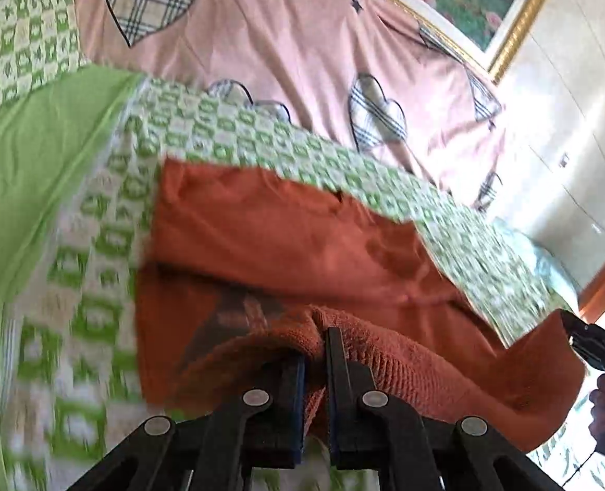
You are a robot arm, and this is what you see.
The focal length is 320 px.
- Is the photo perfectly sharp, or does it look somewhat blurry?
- The photo looks somewhat soft and blurry.
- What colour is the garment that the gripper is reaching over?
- Rust or reddish-brown
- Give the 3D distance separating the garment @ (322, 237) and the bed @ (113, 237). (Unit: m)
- 0.282 m.
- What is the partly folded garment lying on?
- It is lying on a bed covered with a green and white patterned sheet.
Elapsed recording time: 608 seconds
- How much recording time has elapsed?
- The elapsed recording time is 608 seconds.
